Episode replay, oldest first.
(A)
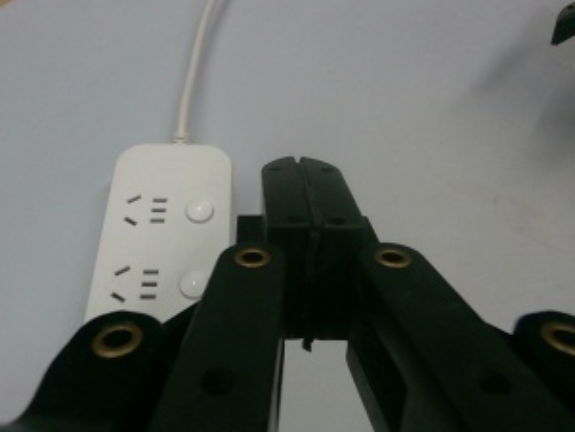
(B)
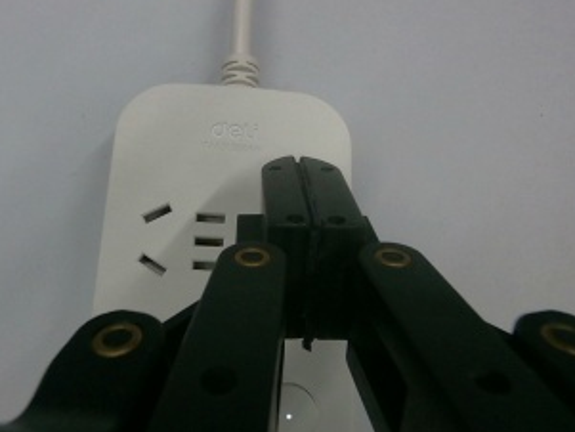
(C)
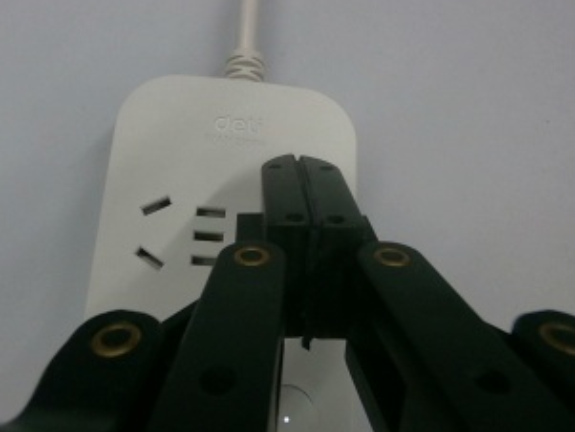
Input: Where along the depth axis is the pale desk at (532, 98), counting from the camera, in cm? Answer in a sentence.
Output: In camera coordinates, the pale desk at (532, 98) has a depth of 16.9 cm.
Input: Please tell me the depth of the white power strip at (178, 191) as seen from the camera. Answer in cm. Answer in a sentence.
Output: From the lens, the white power strip at (178, 191) is about 10.9 cm away.
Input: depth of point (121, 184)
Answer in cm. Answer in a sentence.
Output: Along the camera's viewing axis, point (121, 184) is 10.8 cm out.
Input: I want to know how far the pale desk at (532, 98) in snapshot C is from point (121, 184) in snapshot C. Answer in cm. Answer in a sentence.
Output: Going straight from the pale desk at (532, 98) in snapshot C to point (121, 184) in snapshot C covers 15.9 cm.
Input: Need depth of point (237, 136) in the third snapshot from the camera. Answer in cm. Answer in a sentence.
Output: The distance between the lens and point (237, 136) in the third snapshot is 11.5 cm.
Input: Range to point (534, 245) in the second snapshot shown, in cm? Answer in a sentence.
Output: From the lens, point (534, 245) in the second snapshot shown is about 15.7 cm away.
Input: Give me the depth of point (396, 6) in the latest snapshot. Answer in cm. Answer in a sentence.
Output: Point (396, 6) in the latest snapshot appears at a camera distance of 17.1 cm.
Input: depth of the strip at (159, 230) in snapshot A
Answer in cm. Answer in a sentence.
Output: The camera depth at the strip at (159, 230) in snapshot A is 21.6 cm.
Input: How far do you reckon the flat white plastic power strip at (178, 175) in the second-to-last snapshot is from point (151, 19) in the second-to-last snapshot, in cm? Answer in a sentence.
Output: The flat white plastic power strip at (178, 175) in the second-to-last snapshot and point (151, 19) in the second-to-last snapshot are 8.0 cm apart.
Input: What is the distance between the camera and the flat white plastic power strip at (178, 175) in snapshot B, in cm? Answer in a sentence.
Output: The distance between the lens and the flat white plastic power strip at (178, 175) in snapshot B is 11.4 cm.
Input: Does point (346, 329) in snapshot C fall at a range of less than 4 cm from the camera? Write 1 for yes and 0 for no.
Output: 0
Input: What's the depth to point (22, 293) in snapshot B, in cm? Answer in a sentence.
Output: The distance from the camera to point (22, 293) in snapshot B is 13.0 cm.
